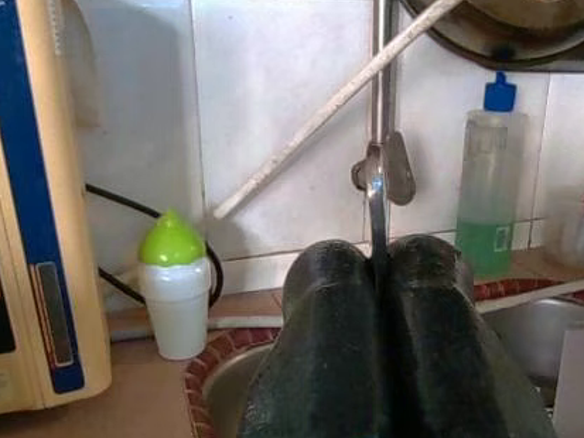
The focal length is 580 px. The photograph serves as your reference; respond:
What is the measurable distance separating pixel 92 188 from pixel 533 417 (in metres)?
0.464

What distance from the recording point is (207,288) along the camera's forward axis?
44.5 cm

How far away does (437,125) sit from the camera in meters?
0.590

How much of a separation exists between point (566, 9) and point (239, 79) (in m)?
0.293

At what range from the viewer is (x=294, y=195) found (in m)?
0.553

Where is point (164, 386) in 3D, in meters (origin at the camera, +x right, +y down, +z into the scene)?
(-0.092, 0.122, 0.415)

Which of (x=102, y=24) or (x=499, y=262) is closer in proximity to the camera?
(x=102, y=24)

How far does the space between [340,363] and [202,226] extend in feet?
1.557

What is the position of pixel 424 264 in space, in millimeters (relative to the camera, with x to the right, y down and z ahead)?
(21, 7, 88)

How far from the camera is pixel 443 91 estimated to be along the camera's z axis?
0.583 metres

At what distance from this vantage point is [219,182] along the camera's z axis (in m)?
0.526

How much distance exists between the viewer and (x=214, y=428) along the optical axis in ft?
1.330

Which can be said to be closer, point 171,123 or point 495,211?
point 171,123

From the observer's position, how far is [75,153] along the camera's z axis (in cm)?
33.7

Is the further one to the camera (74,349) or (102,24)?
(102,24)

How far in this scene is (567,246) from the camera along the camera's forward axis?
61.5cm

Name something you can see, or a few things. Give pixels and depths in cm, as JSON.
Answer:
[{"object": "green cap", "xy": [171, 242], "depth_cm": 42.2}]

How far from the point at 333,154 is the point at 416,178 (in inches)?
4.04
